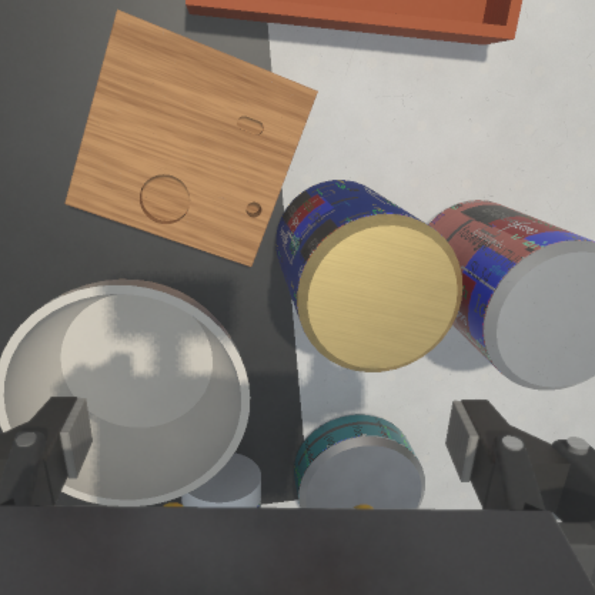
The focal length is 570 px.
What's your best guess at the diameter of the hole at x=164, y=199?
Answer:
About 2.8 cm.
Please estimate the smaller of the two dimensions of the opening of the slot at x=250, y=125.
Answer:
About 0.8 cm.
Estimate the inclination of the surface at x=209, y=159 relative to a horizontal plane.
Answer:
About 0 degrees.
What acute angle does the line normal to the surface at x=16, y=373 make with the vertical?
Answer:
About 79 degrees.
